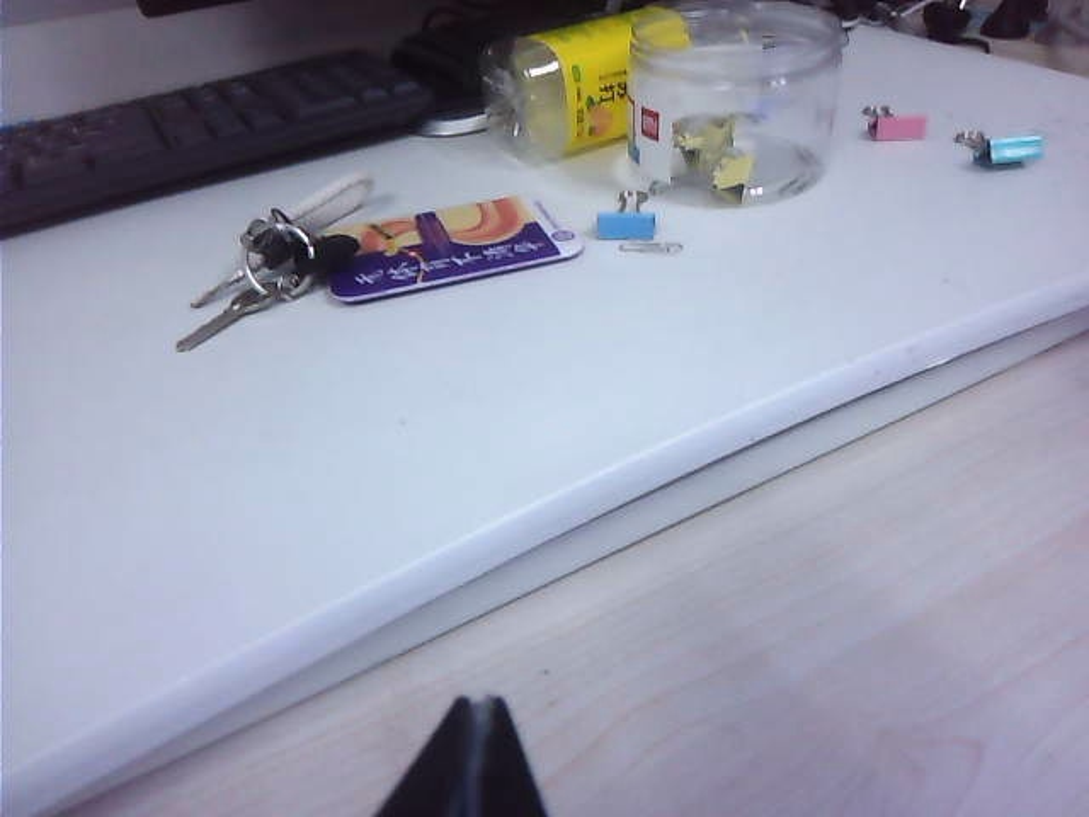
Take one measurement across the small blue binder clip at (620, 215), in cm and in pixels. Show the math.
True size ≈ 2.5 cm
Endpoints: (598, 215), (654, 215)
Size in pixels = 654 − 598 = 56 px
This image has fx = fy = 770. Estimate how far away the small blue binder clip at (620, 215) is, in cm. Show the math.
Distance = focal length × true size / size in pixels = 770 × 2.5 / 56 = 34.4 cm
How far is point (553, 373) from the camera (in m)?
0.28
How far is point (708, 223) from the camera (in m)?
0.36
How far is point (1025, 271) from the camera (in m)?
0.31
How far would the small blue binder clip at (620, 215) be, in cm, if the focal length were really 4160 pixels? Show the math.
Distance = focal length × true size / size in pixels = 4160 × 2.5 / 56 = 185.7 cm
